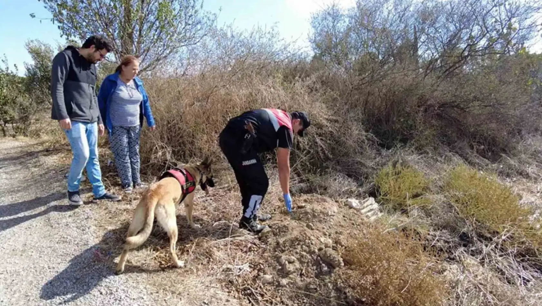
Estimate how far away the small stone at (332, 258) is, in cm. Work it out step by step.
Endpoints: (319, 251), (343, 264)
True span ≈ 24.7 cm
Apparent span = √((343 − 319)² + (264 − 251)²) = 27 px
Focal length ≈ 300 px
Distance = focal length × true span ÷ apparent span = 300 × 24.7 ÷ 27 = 274.4 cm
